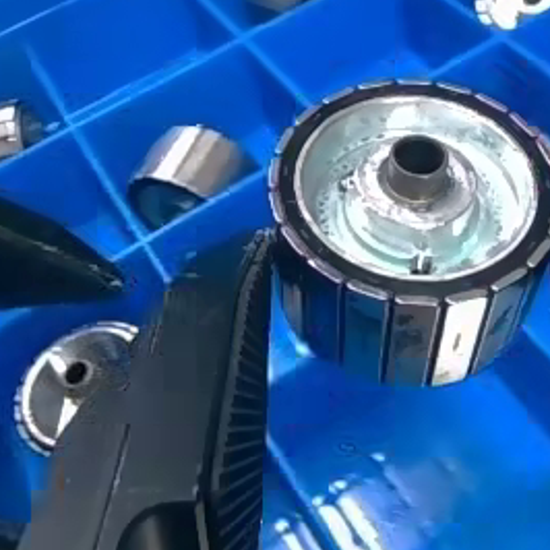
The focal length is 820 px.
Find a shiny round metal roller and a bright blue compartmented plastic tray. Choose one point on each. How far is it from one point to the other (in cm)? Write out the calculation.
Shiny round metal roller: pixel (414, 191), depth ~ 10.0 cm
Bright blue compartmented plastic tray: pixel (426, 511), depth ~ 17.7 cm
Difference in the image plane ~ 7.4 cm
Depth difference = 17.7 - 10.0 = 7.7 cm
Total distance = sqrt(difference in the image plane**2 + depth difference**2) = sqrt(7.4**2 + 7.7**2) = 10.7 cm
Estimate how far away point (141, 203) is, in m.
0.21
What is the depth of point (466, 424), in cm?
18.7
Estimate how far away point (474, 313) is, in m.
0.10
